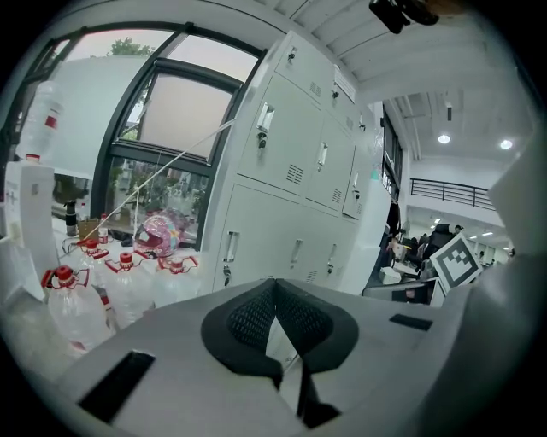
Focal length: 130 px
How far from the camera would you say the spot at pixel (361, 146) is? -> ~0.700 metres
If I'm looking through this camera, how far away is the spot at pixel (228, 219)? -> ~0.399 metres
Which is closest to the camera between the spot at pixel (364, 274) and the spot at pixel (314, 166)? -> the spot at pixel (314, 166)
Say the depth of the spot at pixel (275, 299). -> ~0.098 metres
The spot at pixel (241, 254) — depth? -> ~0.445 metres
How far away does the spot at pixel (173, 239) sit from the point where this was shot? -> ~0.749 metres
